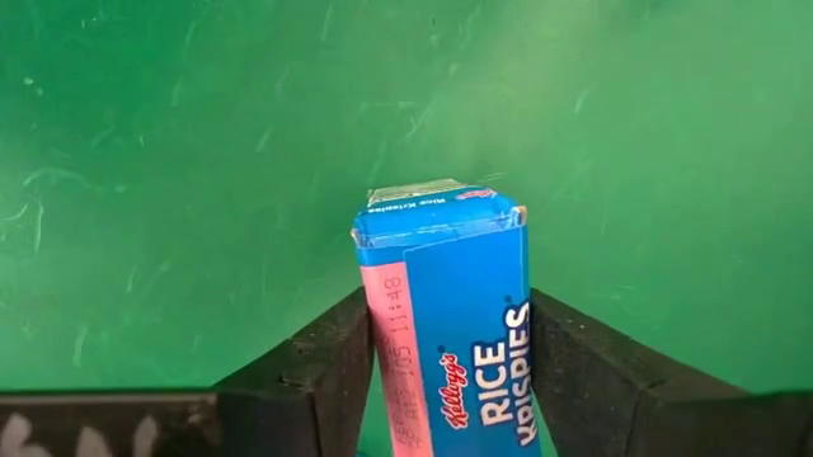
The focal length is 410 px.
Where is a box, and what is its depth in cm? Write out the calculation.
Pixel: (438, 229)
Opposite edges: (373, 325), (529, 315)
Span in pixels = sqrt((529 - 373)**2 + (325 - 315)**2) = 156 px
Physical span ~ 3.4 cm
Depth = focal length * physical span / span in pixels = 410 * 3.4 / 156 = 8.9 cm
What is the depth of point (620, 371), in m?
0.063
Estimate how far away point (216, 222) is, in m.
0.206
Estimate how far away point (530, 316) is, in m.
0.093
